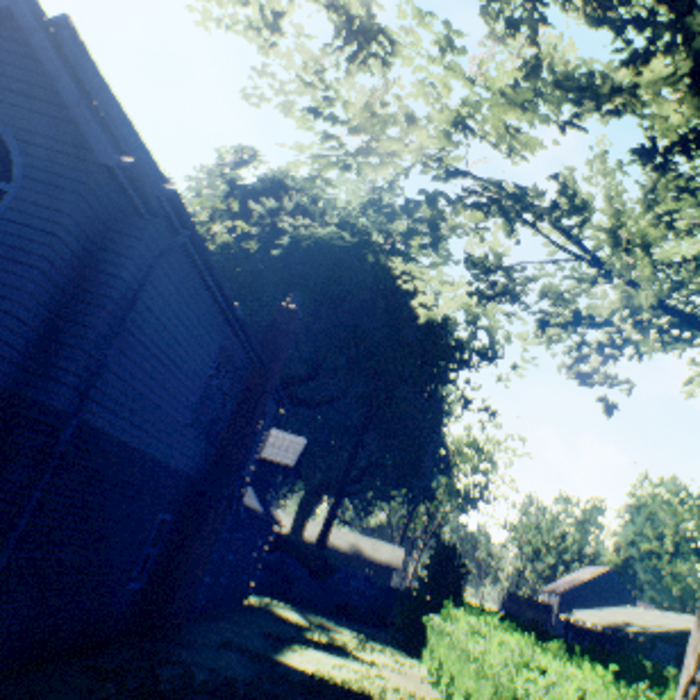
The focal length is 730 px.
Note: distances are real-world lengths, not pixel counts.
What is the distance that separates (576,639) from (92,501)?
52077 millimetres

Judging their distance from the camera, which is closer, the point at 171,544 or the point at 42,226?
the point at 42,226

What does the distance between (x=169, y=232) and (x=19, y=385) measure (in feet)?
10.4

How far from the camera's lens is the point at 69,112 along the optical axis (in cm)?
1108

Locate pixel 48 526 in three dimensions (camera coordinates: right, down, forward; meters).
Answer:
(-4.38, 2.52, 12.44)

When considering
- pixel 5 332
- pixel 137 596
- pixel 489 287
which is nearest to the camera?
pixel 489 287

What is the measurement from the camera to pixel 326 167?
6822 mm

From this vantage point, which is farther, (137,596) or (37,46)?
(137,596)

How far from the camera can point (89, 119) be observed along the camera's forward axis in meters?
10.4

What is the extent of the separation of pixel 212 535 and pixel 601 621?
38288 millimetres

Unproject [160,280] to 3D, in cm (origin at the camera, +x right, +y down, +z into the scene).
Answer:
(-309, -126, 1297)

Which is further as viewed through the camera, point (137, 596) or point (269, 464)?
point (269, 464)

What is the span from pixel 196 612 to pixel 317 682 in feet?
21.1

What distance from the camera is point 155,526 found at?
1769 cm

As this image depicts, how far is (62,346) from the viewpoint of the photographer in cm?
1135

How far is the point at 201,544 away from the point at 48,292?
10.5 metres

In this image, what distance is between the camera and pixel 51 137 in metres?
11.0

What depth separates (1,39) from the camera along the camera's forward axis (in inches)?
451

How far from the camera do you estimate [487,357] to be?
177 feet

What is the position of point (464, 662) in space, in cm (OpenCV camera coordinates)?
(345, 874, 2187)

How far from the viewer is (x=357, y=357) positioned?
5706 centimetres

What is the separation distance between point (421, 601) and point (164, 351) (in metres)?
24.9

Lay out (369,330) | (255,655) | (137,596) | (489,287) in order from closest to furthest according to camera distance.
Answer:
(489,287) < (137,596) < (255,655) < (369,330)
